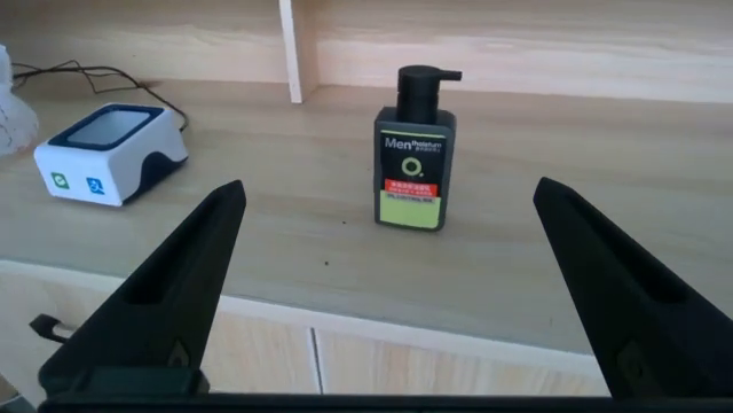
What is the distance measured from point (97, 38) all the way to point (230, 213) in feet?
2.811

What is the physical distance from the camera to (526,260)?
0.301m

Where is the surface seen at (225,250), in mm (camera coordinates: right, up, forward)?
(-38, -12, 104)

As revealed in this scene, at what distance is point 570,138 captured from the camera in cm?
48.2

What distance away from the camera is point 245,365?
0.333 metres

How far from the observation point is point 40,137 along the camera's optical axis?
1.721ft

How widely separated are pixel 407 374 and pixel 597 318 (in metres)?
0.222

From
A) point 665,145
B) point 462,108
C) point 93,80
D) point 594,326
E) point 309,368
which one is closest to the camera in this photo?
point 594,326

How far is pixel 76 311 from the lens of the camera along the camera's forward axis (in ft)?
1.129

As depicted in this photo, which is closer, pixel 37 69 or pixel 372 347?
pixel 372 347

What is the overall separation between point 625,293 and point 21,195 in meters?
0.534

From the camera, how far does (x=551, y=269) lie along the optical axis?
29.3 cm

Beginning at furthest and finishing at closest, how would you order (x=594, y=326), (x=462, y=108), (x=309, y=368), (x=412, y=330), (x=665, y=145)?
1. (x=462, y=108)
2. (x=665, y=145)
3. (x=309, y=368)
4. (x=412, y=330)
5. (x=594, y=326)

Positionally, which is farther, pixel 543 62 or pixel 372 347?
pixel 543 62

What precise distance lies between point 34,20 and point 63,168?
61.0 cm

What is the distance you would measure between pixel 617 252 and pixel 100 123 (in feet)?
1.573

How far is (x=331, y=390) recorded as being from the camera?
329mm

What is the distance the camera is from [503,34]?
1.860 feet

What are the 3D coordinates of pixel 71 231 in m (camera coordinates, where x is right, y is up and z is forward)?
(-0.274, -0.022, 0.351)

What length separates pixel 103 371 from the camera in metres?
0.061

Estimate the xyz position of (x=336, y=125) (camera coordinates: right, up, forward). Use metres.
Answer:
(-0.041, 0.116, 0.535)

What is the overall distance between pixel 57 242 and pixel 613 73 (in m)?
0.729
